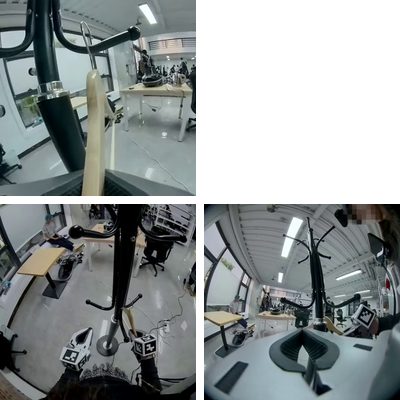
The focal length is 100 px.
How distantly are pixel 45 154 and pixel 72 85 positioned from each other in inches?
70.88

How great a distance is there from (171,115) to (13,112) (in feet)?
10.668

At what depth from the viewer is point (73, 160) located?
0.462 feet

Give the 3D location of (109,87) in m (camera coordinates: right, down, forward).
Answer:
(0.444, -0.427, 3.879)

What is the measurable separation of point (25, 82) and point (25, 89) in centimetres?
15.1

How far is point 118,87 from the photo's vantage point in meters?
3.895

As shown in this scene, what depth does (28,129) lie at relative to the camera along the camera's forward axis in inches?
65.68

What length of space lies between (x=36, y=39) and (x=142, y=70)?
5003mm

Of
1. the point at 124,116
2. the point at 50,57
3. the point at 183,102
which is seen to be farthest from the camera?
the point at 124,116

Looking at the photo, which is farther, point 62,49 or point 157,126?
point 62,49

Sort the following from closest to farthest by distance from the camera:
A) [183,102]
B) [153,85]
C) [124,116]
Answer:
[183,102]
[153,85]
[124,116]

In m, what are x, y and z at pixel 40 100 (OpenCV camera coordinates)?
(-0.077, 0.001, 0.122)

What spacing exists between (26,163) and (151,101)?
3573 millimetres

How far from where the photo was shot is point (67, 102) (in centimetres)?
13.8

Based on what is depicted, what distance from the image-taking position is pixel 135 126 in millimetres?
1769

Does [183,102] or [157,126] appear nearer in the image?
[183,102]

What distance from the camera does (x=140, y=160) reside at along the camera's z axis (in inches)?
38.48

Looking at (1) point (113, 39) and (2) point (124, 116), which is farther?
(2) point (124, 116)

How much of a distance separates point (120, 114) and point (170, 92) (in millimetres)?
1380

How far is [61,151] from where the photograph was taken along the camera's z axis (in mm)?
140

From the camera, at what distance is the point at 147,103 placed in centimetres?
289.7

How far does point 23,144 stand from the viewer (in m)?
1.525

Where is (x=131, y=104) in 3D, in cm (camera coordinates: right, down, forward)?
(106.5, 19.7, 302.6)
